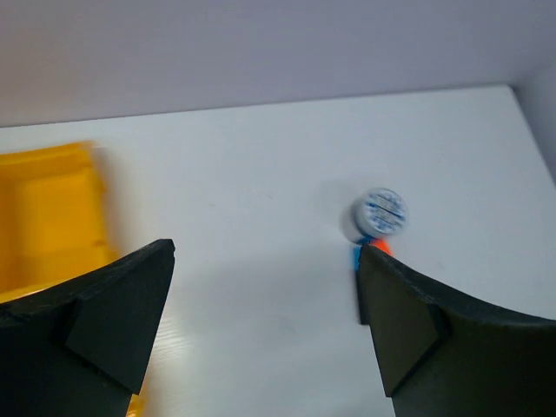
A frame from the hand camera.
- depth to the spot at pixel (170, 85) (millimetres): 429
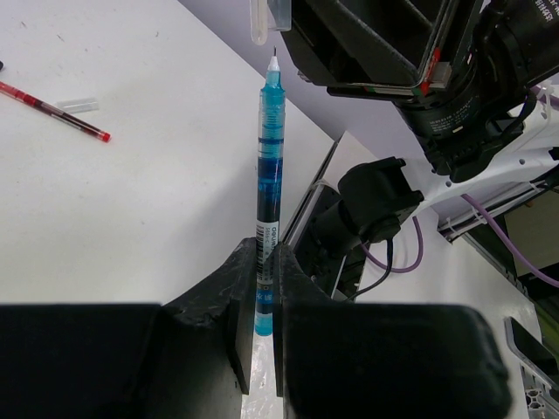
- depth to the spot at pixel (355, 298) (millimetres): 477
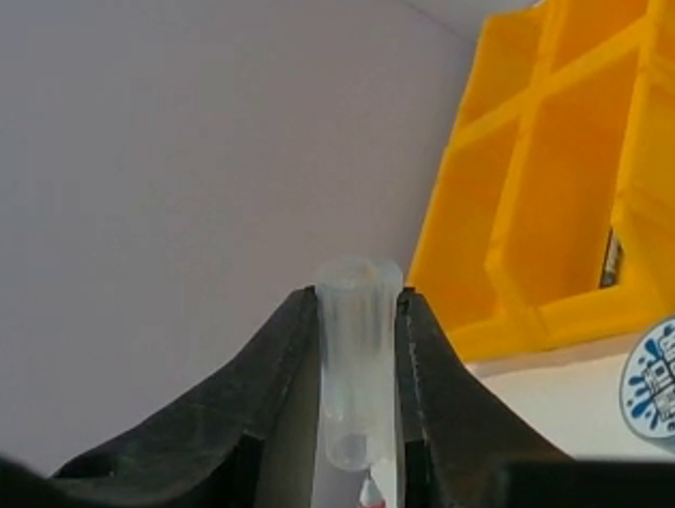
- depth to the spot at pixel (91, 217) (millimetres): 745
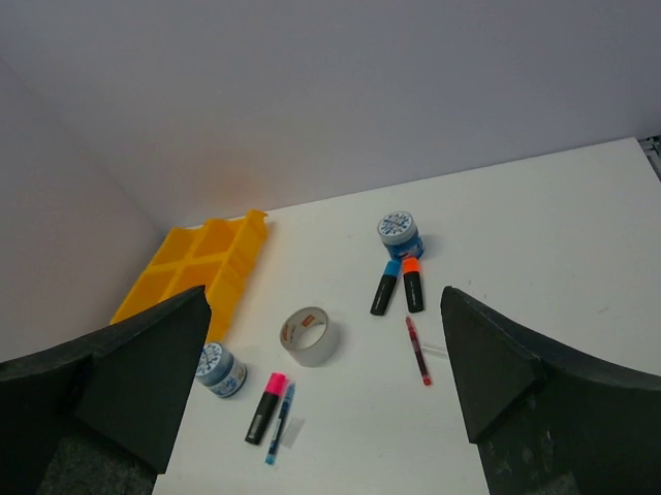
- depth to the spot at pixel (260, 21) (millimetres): 685
